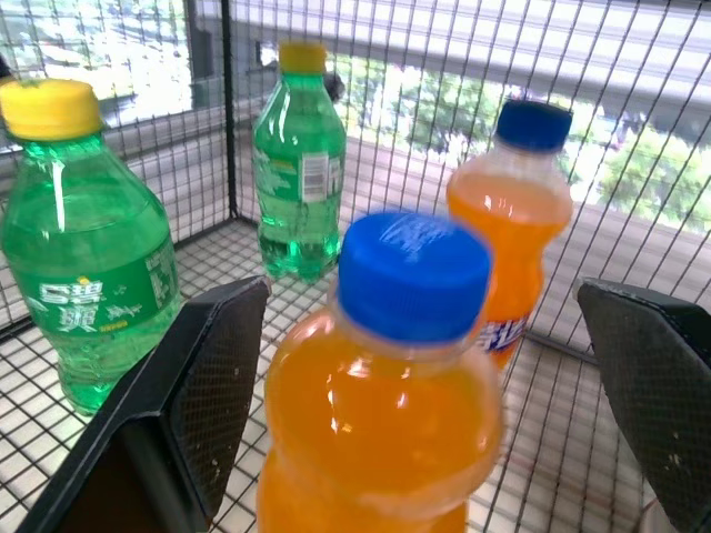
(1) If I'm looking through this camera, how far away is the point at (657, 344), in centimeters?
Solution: 7.3 cm
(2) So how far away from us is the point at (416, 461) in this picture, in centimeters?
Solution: 8.8 cm
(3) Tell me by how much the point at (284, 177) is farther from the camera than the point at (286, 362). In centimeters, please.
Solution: 20.4 cm
